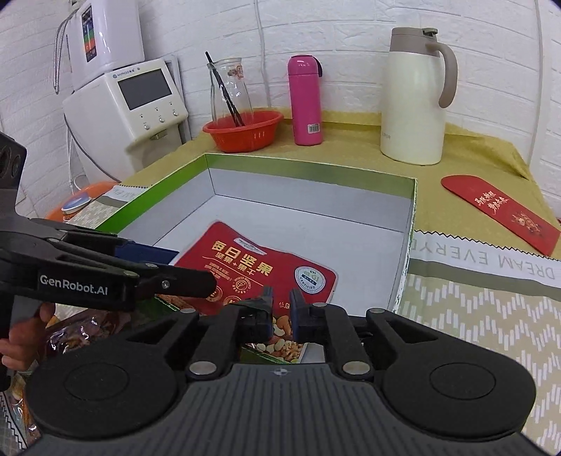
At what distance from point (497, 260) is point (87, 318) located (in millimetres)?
411

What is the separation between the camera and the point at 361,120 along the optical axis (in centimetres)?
53.4

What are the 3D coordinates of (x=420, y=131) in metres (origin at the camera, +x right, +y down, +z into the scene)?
(0.248, -0.171, 0.393)

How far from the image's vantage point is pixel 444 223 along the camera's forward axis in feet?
0.913

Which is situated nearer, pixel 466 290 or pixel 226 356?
pixel 226 356

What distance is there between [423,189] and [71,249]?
41.6 centimetres

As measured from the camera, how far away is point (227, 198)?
37.2 centimetres

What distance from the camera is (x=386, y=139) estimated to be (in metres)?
0.451

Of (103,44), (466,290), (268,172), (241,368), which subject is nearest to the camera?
(241,368)

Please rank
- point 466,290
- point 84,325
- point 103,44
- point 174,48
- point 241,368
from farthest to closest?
point 174,48
point 103,44
point 466,290
point 84,325
point 241,368

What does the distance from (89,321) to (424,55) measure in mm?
570

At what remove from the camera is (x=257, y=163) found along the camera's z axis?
314 mm

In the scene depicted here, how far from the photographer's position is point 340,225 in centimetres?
29.2

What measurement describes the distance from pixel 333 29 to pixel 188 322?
1.984ft

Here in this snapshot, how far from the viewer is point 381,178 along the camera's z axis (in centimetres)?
24.6

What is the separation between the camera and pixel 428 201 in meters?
0.323

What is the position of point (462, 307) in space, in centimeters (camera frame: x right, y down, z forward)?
(15.9, 7.1, 18.0)

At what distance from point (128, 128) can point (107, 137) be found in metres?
0.121

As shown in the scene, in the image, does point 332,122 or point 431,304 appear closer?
point 431,304

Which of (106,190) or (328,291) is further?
(106,190)

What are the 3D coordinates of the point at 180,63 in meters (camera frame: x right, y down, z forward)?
(-0.302, -0.491, 0.631)

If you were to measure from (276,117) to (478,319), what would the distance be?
50.9 centimetres

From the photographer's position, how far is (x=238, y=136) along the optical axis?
0.504m
